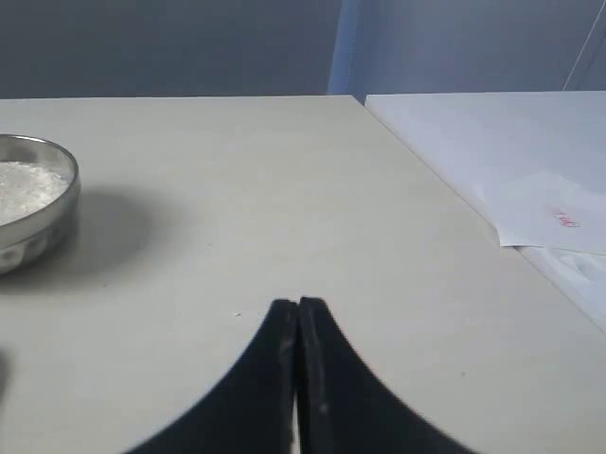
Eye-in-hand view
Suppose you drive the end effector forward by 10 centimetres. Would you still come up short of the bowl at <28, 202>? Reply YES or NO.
YES

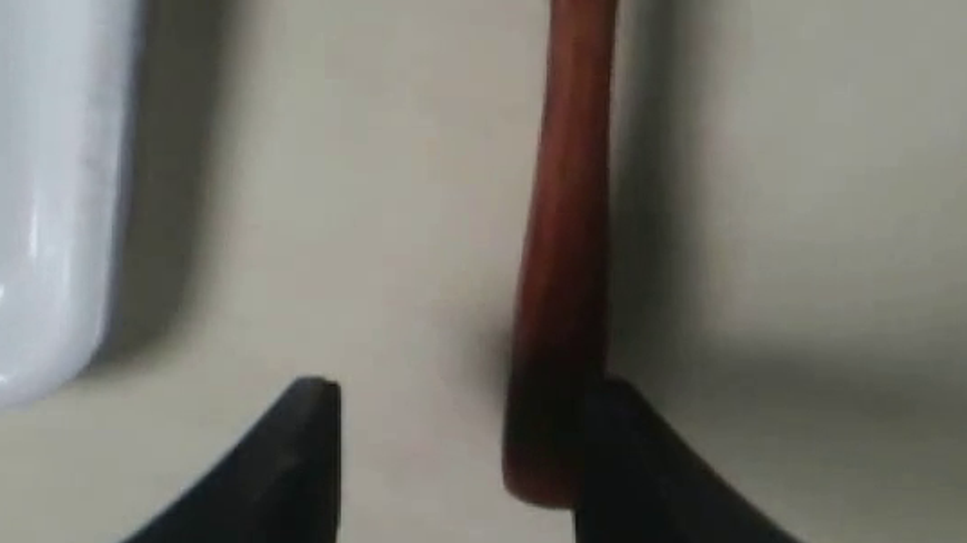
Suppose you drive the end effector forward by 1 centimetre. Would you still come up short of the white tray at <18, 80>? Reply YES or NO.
YES

